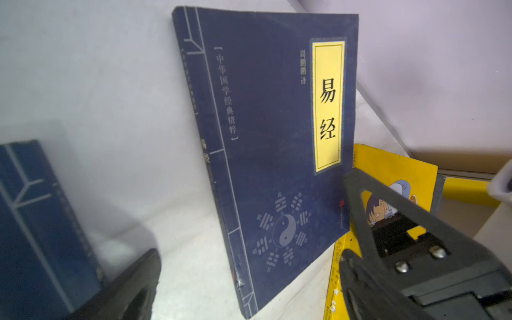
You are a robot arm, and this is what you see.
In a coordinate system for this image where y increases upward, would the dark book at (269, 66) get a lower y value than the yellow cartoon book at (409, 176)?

no

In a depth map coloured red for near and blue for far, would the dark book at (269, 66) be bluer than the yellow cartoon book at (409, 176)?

no

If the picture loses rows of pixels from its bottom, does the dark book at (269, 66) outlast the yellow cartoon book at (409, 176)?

yes

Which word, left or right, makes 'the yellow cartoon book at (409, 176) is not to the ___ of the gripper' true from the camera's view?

left

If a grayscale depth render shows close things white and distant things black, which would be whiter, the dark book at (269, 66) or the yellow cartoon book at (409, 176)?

the dark book

